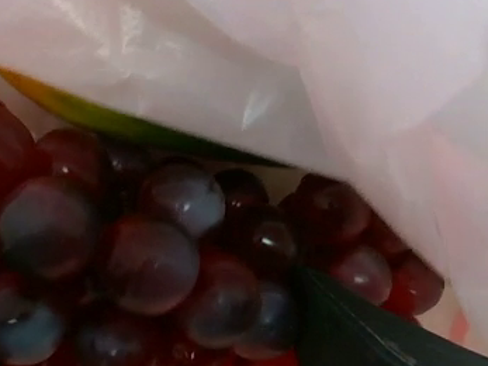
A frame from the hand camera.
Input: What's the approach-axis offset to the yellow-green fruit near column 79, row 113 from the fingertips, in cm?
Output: 2.0 cm
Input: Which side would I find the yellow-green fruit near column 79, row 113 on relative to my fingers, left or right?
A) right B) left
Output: B)
